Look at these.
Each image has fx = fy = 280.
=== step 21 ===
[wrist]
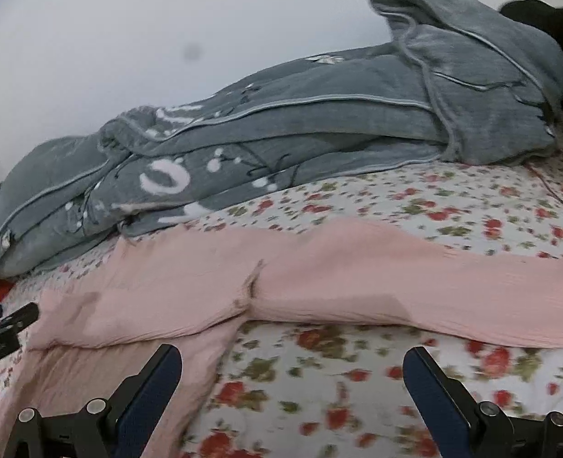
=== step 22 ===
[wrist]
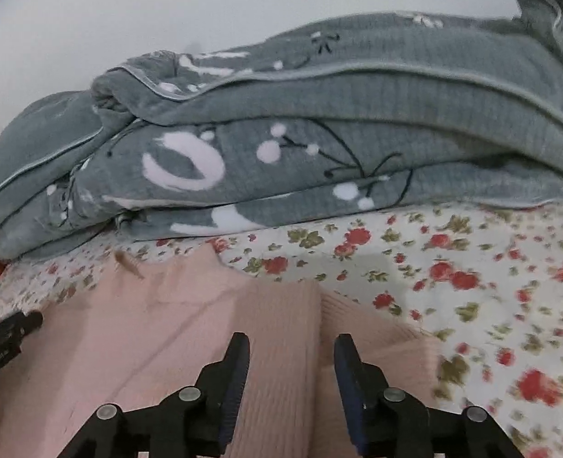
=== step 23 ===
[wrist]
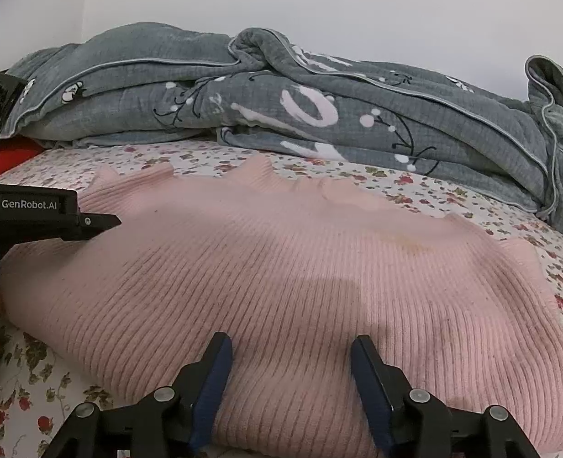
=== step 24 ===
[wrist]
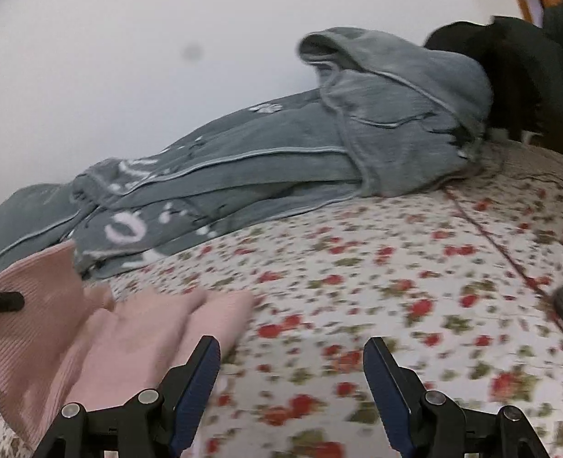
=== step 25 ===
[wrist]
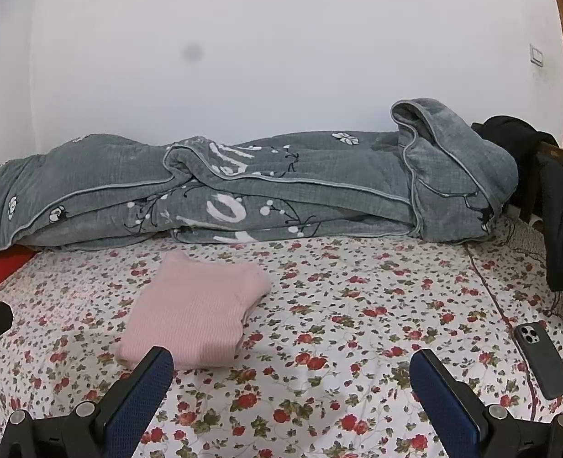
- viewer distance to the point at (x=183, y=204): 658 millimeters
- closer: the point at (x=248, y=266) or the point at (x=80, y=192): the point at (x=248, y=266)
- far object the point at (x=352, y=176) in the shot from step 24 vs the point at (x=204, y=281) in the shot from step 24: the point at (x=352, y=176) in the shot from step 24
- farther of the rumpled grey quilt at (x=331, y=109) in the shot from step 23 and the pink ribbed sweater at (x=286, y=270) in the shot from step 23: the rumpled grey quilt
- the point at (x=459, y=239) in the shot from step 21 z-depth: 223 millimeters
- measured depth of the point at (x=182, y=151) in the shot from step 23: 465 millimeters
